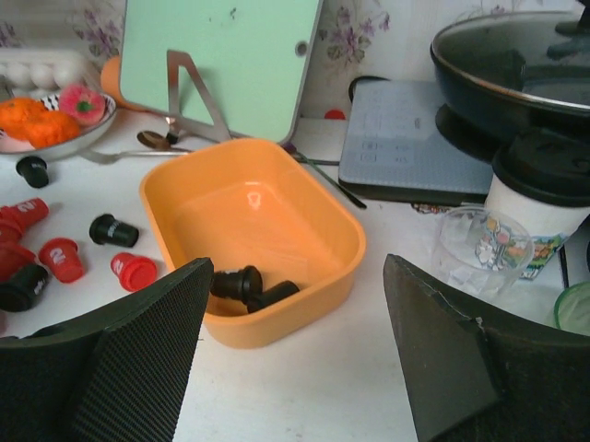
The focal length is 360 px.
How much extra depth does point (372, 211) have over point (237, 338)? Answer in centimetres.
approximately 15.0 cm
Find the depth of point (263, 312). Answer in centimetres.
approximately 26.2 cm
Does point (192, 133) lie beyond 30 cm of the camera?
yes
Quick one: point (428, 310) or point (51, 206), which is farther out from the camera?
point (51, 206)
